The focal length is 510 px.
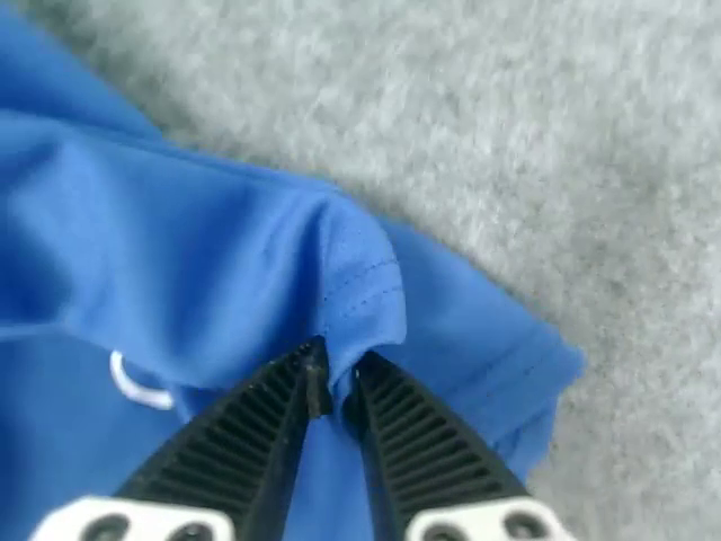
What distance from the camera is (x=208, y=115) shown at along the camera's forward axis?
135 millimetres

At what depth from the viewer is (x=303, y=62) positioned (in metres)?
0.136

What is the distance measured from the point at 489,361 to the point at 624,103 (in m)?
0.085

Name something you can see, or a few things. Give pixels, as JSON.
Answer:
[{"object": "blue shirt", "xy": [169, 249]}]

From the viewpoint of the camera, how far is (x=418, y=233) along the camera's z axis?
147 mm

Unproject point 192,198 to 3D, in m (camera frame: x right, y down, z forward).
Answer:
(-0.044, -0.018, 0.126)

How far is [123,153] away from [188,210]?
1.9cm

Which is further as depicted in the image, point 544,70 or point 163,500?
point 544,70

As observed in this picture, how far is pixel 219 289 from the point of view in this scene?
132mm

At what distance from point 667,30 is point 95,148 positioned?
0.516ft

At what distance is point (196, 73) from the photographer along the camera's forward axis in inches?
5.22

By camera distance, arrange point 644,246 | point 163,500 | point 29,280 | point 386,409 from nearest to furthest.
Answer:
1. point 163,500
2. point 386,409
3. point 29,280
4. point 644,246

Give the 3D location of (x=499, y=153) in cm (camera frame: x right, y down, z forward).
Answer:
(3.7, -3.4, 14.8)

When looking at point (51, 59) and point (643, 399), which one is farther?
point (643, 399)

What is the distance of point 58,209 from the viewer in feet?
0.400

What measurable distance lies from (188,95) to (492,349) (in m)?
0.110

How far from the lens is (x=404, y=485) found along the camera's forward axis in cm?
8.7

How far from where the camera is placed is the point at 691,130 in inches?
6.07
